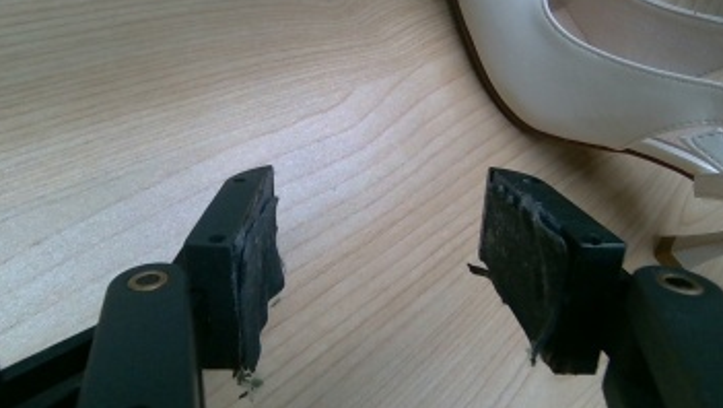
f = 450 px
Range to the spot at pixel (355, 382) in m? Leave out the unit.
0.134
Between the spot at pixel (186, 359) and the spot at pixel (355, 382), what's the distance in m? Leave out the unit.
0.089
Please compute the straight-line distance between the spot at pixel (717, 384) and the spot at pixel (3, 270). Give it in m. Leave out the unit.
0.137
